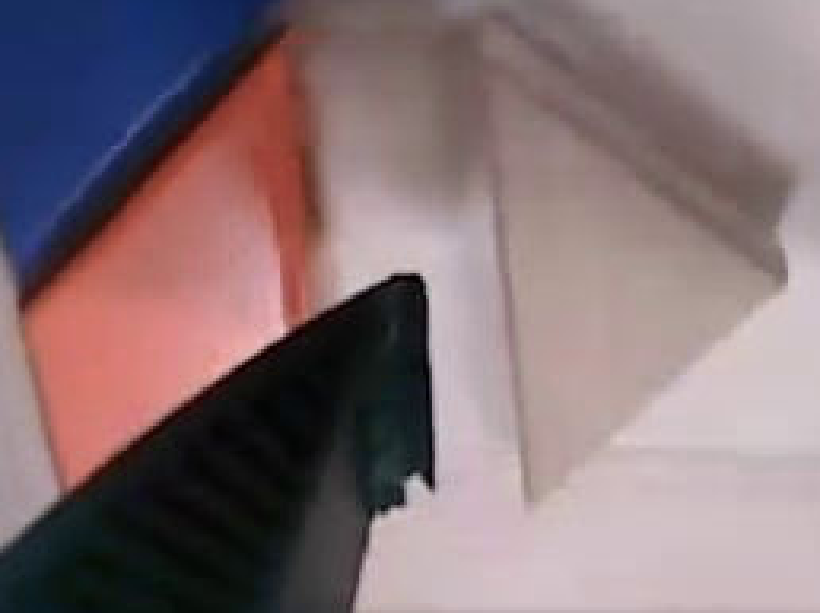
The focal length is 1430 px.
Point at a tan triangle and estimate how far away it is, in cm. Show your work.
Location: (627, 274)
Opposite edges: (505, 269), (767, 242)
Size in pixels = √((767 - 505)² + (269 - 242)²) = 263 px
True size ≈ 2.3 cm
Depth = focal length × true size / size in pixels = 1430 × 2.3 / 263 = 12.5 cm
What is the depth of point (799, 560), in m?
0.147
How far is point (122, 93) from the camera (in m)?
0.114
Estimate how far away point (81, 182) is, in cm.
11.8
